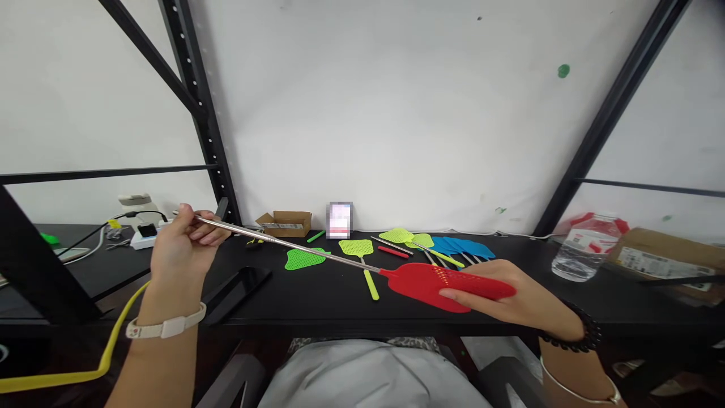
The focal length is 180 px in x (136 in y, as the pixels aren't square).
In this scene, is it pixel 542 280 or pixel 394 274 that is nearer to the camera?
pixel 394 274

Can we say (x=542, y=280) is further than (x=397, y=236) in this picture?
Yes

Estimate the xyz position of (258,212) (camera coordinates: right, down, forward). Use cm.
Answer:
(-39.4, 3.8, 65.8)

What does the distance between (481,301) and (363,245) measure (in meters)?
0.412

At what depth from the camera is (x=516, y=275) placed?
0.533 ft

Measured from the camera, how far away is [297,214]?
2.175ft

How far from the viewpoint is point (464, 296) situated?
17.3 centimetres

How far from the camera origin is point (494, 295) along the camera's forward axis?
16.6 cm

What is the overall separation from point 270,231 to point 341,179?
1.068ft

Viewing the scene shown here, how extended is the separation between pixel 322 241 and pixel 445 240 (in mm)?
413

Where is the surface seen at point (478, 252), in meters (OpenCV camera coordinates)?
(0.339, 0.191, 0.545)

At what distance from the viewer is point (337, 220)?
0.619 meters

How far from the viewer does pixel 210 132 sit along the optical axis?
1.656 feet

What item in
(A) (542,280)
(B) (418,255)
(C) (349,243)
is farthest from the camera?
(A) (542,280)

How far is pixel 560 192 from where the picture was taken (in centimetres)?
64.1

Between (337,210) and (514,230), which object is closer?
(337,210)

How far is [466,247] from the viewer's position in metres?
0.568

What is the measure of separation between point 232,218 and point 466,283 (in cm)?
73.8

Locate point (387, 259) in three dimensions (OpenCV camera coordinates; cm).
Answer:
(5.8, 19.8, 49.0)

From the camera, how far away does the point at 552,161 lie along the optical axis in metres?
0.606

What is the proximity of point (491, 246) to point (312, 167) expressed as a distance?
84.9 centimetres

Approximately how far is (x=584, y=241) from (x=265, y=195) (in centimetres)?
88.7

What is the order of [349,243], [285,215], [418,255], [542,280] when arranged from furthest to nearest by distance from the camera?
[542,280] > [285,215] > [349,243] > [418,255]
